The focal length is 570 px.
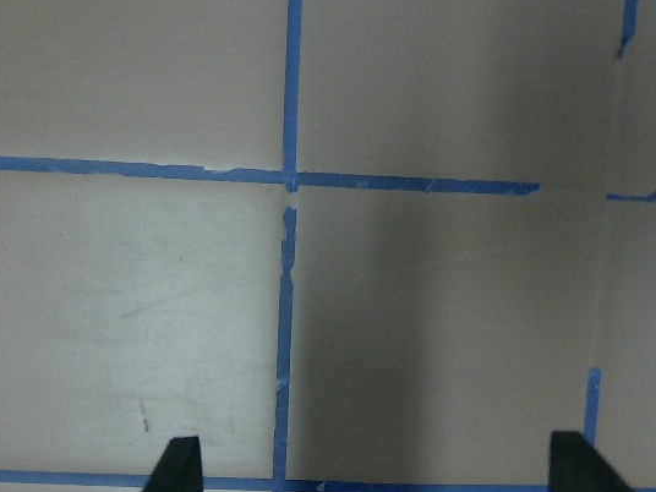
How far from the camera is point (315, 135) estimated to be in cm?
41.6

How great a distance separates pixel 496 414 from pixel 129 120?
1.162 ft

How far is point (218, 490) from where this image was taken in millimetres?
441

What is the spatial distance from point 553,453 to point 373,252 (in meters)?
0.288

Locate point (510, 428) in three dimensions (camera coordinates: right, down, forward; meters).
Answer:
(0.143, 0.143, 0.443)

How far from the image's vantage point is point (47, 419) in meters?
0.431

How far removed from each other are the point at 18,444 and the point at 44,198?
189 millimetres

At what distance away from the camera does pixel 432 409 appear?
1.441 feet

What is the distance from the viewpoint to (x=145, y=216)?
41.8cm

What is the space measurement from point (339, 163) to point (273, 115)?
0.195ft

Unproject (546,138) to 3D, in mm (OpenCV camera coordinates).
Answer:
(162, -80, 421)

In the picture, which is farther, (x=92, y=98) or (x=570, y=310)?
(x=570, y=310)

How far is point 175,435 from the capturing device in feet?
1.428

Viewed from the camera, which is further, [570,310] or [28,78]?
[570,310]

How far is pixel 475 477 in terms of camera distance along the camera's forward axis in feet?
1.465

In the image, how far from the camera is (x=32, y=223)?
0.416 meters

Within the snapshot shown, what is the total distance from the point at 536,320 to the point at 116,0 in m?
0.388

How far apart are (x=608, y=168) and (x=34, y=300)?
43.9 cm

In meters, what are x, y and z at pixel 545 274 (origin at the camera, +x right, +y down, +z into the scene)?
(0.165, 0.022, 0.431)

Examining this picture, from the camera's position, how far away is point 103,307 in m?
0.424

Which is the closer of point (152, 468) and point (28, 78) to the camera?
point (28, 78)
